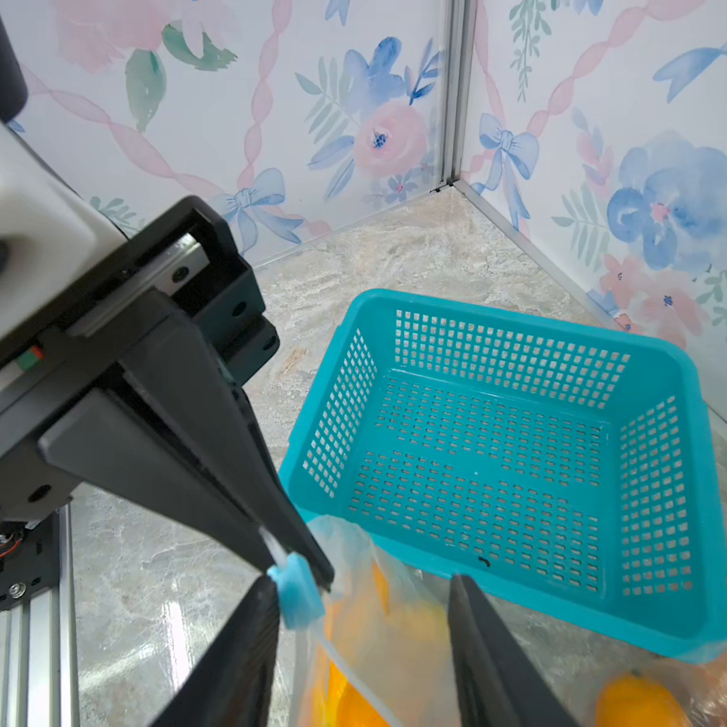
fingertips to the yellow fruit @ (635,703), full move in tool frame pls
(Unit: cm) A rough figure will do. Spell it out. right by nineteen centimetres, then down by twenty-four centimetres, then forward by ten centimetres
